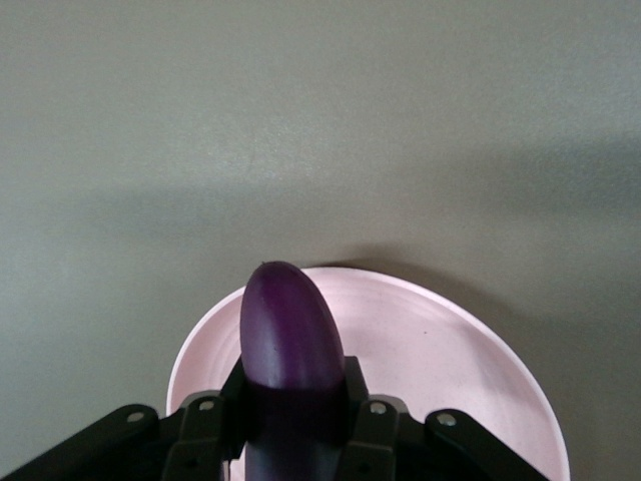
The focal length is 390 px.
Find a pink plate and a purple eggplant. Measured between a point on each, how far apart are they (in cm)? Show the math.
Pink plate: pixel (426, 353), depth ≈ 18.3 cm
Purple eggplant: pixel (290, 341), depth ≈ 12.7 cm
Difference in the image plane ≈ 6.2 cm
Depth difference = 18.3 − 12.7 = 5.6 cm
Total distance = √(difference in the image plane² + depth difference²) = √(6.2² + 5.6²) = 8.4 cm
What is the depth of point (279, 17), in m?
0.180
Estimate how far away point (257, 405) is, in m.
0.129
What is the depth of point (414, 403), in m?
0.190
